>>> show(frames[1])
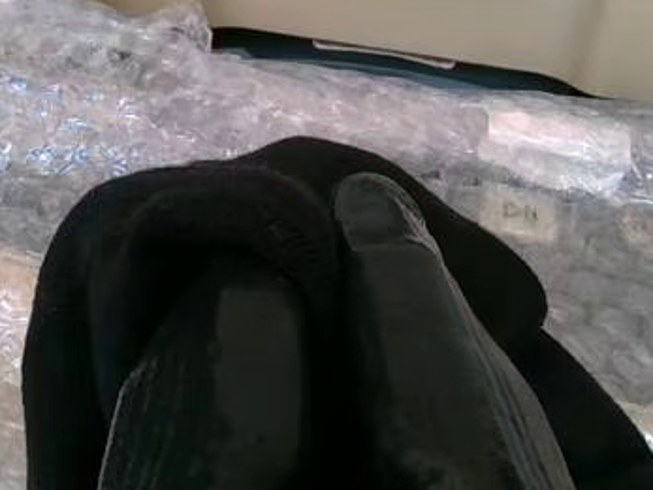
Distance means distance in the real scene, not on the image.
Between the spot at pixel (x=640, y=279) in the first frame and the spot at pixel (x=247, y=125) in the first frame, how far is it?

11 centimeters.

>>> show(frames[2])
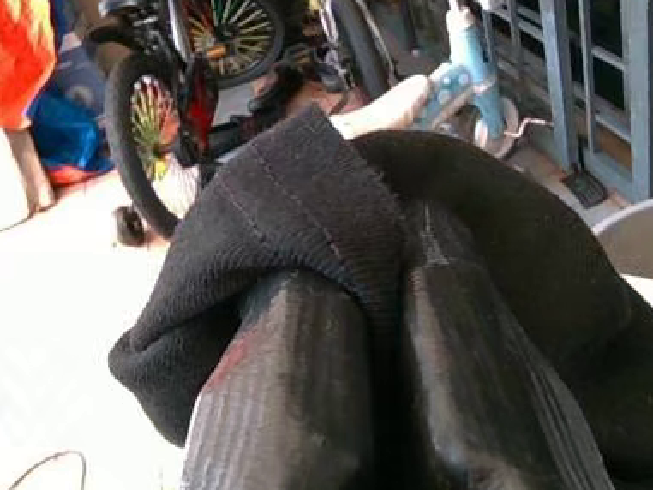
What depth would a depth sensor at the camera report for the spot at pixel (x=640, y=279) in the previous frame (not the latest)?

21 centimeters.

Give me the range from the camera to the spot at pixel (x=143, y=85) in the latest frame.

145 centimeters.

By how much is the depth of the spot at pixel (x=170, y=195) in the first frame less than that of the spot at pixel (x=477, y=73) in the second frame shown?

122 centimeters.

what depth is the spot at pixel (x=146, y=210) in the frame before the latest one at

7 centimeters.

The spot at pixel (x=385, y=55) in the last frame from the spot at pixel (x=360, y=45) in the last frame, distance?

12 centimeters.

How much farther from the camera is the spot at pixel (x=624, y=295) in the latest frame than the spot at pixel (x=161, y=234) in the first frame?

5 centimeters.

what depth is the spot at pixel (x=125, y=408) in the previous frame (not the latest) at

6 centimeters.

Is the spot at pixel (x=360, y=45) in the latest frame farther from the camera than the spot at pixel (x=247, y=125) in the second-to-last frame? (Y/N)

Y.

